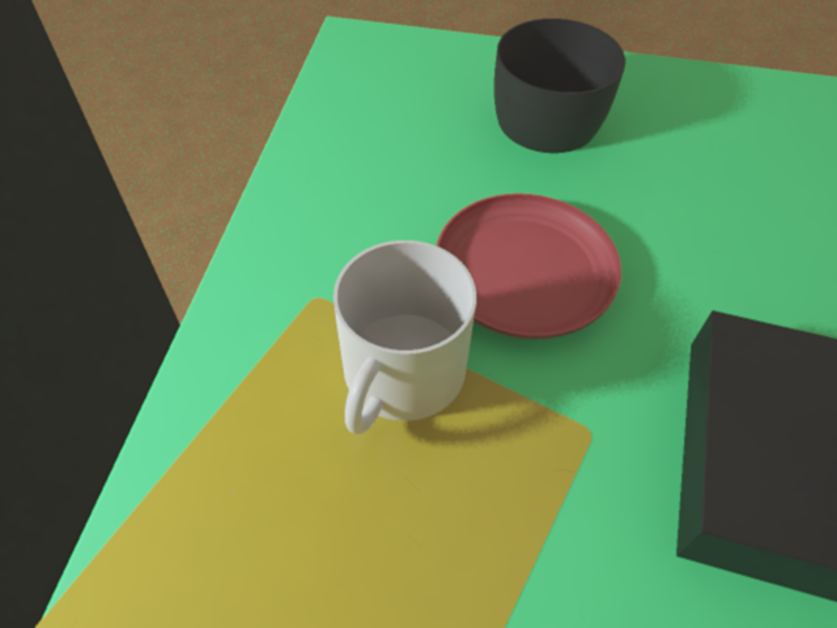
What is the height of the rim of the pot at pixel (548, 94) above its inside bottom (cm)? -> 6.4
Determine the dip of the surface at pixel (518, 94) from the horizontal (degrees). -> 89
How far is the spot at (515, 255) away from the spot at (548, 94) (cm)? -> 13.3
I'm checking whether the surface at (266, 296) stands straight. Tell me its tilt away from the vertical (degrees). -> 90
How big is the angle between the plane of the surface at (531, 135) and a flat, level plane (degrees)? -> 79
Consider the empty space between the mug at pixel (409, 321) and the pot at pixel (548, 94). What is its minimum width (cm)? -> 19.7
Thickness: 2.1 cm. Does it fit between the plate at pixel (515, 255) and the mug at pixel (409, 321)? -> No
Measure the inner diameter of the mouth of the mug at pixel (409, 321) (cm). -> 8.0
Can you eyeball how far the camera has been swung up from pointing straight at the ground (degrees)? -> 36
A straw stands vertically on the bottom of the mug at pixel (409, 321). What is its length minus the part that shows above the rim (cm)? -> 7.6
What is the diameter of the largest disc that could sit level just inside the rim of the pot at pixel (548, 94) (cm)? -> 10.3
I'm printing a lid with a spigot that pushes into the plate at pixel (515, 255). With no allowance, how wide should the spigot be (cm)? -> 13.2
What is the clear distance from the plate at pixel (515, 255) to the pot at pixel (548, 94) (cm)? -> 6.6
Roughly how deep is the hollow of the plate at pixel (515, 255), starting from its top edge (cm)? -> 1.4
